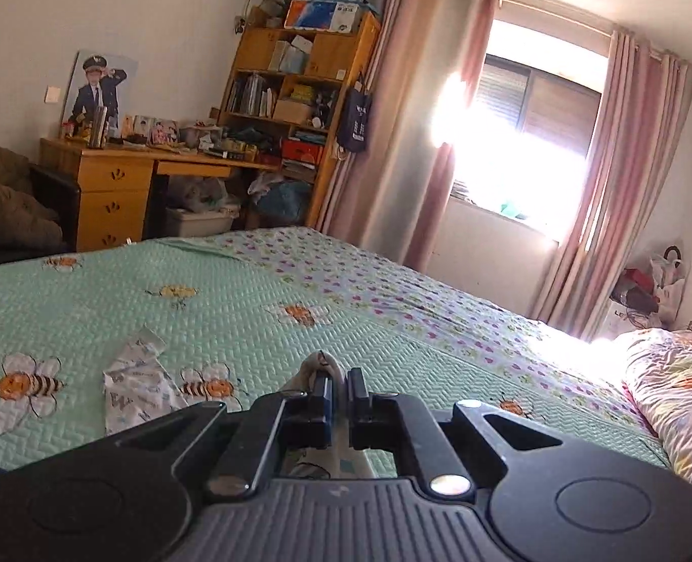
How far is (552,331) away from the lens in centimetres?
146.6

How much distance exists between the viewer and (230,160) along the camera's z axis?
207.3 cm

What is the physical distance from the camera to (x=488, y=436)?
6.9 cm

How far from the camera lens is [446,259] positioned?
2539mm

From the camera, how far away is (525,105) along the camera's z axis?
2737mm

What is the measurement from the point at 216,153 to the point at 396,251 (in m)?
1.31

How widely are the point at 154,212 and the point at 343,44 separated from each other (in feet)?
5.16

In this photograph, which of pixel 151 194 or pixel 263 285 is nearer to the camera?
pixel 263 285

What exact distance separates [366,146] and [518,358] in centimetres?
181.5

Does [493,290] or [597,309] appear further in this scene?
[493,290]

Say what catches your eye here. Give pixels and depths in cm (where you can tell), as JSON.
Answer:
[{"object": "bookshelf", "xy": [295, 82], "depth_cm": 237.5}, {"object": "wooden desk", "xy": [113, 178], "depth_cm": 138.1}, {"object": "rolled quilt", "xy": [685, 411]}, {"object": "bedspread", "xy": [249, 280], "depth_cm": 106.2}]

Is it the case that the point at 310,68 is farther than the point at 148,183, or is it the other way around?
the point at 310,68

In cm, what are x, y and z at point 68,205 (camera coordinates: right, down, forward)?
(-104.5, -28.8, 112.6)

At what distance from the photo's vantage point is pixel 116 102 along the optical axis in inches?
65.72

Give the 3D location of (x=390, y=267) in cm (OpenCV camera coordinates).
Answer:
(19.5, -6.2, 166.9)

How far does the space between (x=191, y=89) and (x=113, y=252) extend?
1785 mm

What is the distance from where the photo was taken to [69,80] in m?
1.34

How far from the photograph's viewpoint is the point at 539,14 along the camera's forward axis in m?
1.93
